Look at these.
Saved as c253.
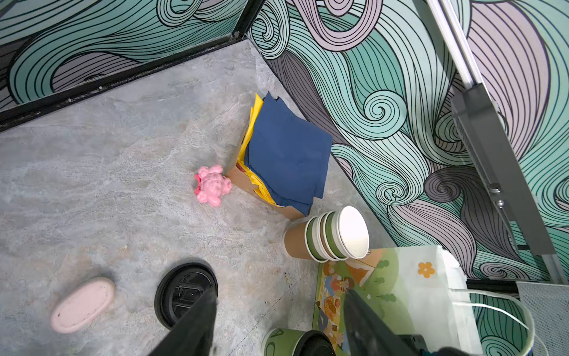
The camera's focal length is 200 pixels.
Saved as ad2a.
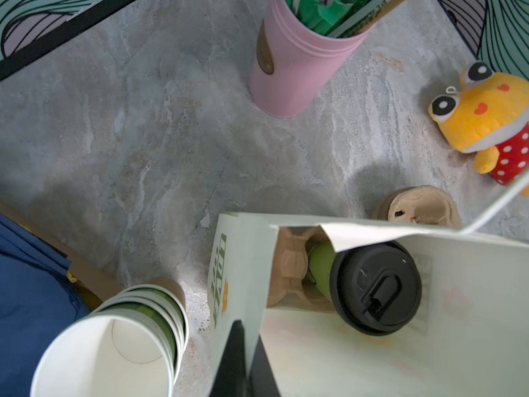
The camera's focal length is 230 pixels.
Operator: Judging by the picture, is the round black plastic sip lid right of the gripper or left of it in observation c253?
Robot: left
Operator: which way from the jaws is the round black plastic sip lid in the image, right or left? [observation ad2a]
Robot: right
